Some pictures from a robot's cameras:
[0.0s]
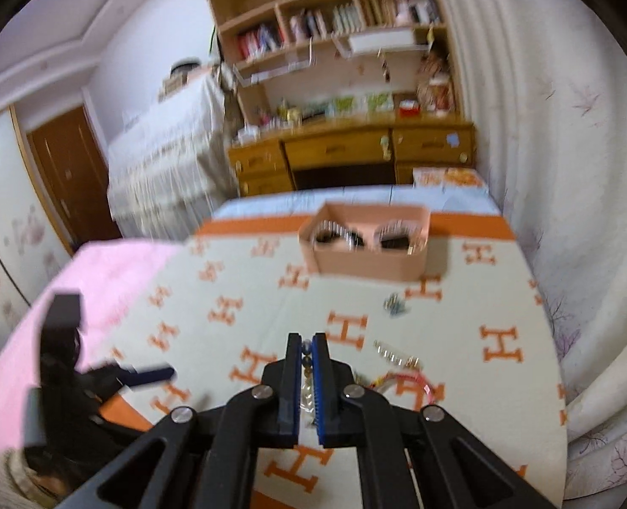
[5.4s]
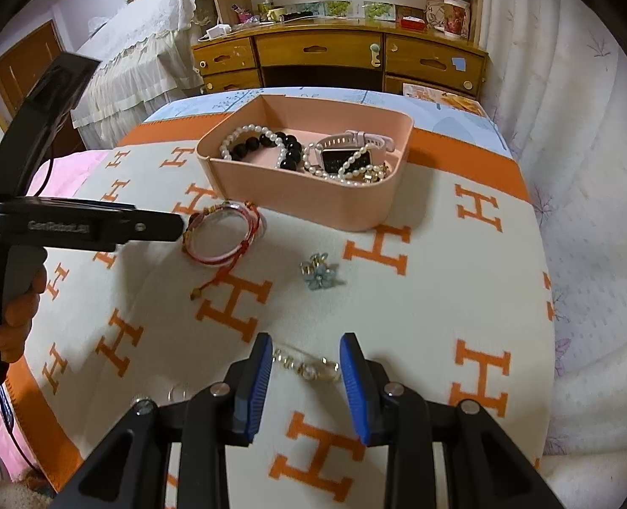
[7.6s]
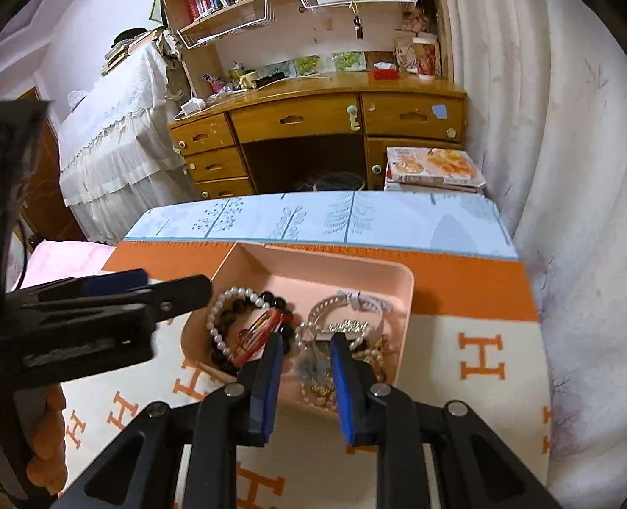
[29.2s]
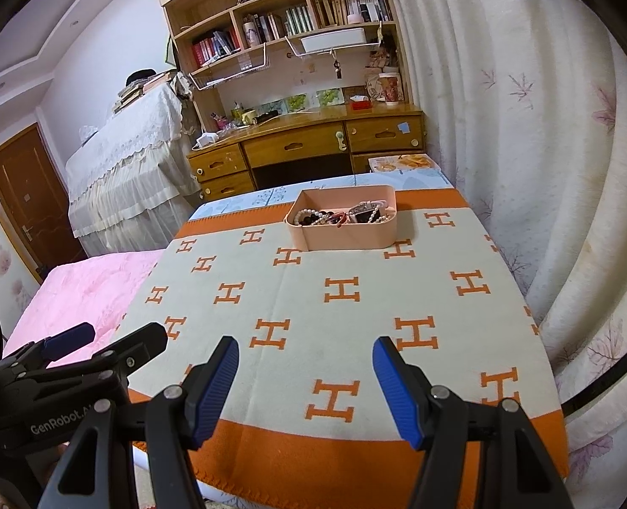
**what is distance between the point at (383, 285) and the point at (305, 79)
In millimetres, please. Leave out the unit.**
1520

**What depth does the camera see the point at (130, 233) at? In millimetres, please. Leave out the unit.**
1448

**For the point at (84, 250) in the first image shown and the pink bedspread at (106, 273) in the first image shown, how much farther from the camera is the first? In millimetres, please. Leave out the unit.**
436

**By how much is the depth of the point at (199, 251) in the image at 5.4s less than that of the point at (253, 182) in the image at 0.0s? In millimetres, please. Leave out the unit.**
1122

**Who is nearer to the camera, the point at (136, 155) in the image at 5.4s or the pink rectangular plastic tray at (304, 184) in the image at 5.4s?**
pink rectangular plastic tray at (304, 184) in the image at 5.4s

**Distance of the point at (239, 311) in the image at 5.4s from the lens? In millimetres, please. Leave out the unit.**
165

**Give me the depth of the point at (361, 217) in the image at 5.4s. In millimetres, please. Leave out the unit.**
179

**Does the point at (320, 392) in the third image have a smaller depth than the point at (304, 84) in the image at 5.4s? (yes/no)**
Yes

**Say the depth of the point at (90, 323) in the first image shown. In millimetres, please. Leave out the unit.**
633

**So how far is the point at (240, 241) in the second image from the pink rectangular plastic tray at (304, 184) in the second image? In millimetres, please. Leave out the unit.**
69

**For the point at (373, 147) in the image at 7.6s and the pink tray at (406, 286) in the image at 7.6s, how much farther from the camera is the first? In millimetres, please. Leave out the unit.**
622

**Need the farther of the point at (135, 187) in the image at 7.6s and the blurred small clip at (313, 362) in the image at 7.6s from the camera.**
point at (135, 187) in the image at 7.6s

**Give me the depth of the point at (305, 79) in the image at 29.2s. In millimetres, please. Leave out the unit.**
1337

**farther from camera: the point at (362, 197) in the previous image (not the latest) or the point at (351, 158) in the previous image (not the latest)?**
point at (351, 158) in the previous image (not the latest)

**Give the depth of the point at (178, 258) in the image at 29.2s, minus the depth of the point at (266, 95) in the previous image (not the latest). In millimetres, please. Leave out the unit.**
-324

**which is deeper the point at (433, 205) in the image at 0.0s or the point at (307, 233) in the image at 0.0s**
point at (433, 205) in the image at 0.0s

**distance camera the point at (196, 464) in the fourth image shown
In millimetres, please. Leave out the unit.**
180

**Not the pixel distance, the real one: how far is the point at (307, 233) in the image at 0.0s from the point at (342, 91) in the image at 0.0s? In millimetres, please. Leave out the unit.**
1362

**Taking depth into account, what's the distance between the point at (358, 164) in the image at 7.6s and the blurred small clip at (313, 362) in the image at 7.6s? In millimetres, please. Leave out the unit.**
1089

